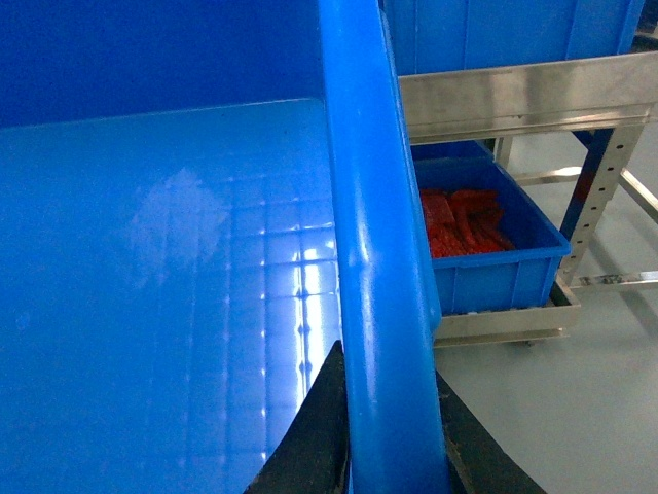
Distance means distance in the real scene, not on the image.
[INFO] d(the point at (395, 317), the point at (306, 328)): 16.5 centimeters
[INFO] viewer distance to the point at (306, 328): 23.6 centimeters
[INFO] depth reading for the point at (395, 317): 7.7 centimeters
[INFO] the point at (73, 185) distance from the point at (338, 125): 26.1 centimeters
